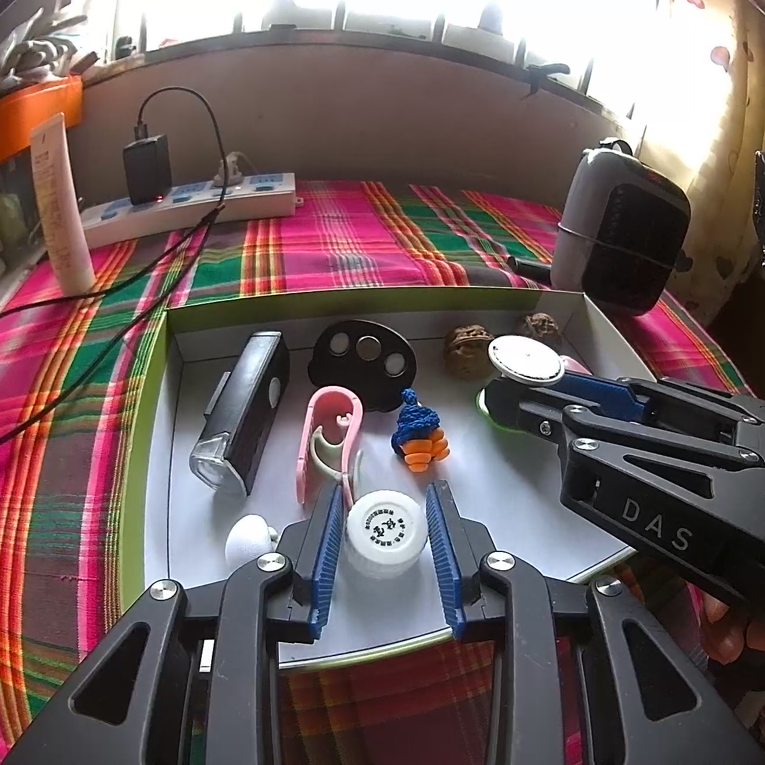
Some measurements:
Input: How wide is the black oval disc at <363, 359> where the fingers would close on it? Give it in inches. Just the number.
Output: 1.8
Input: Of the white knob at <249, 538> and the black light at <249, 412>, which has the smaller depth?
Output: white knob
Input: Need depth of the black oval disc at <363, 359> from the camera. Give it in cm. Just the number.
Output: 15.0
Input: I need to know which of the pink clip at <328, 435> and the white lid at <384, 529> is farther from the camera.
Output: pink clip
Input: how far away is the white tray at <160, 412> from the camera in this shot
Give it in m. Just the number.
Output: 0.128
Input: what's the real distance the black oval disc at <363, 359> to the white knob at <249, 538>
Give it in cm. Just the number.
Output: 8.5
